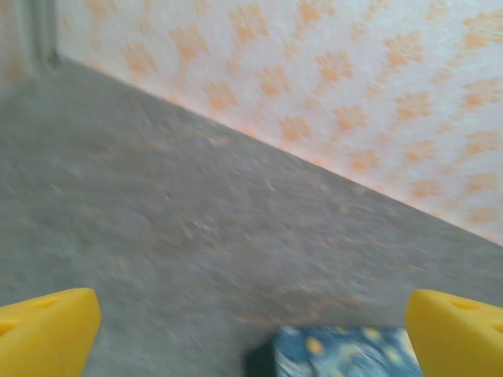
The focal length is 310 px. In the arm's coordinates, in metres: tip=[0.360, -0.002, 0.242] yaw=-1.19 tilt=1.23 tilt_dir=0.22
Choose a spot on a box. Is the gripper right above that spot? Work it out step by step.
Box: pixel (346, 354)
Going straight down, the gripper lands: below the image
Gap right in the image ≈ 0.160 m
Gap up in the image ≈ 0.038 m
Image right, in the arm's axes = (cos(yaw), sin(yaw)) = (cos(-1.19), sin(-1.19)) = (0.372, -0.928)
Image up, in the arm's axes = (-sin(yaw), cos(yaw)) = (0.928, 0.372)
Move = gap right * image right + gap up * image up = 0.160 * (0.372, -0.928) + 0.038 * (0.928, 0.372) = (0.095, -0.134) m
New position = tip + move = (0.360, -0.002) + (0.095, -0.134) = (0.455, -0.136) m
Length of the move = sqrt(0.095^2 + (-0.134)^2) = 0.164 m
Lined up (within 0.02 m)? 0.164 >= 0.02, so no
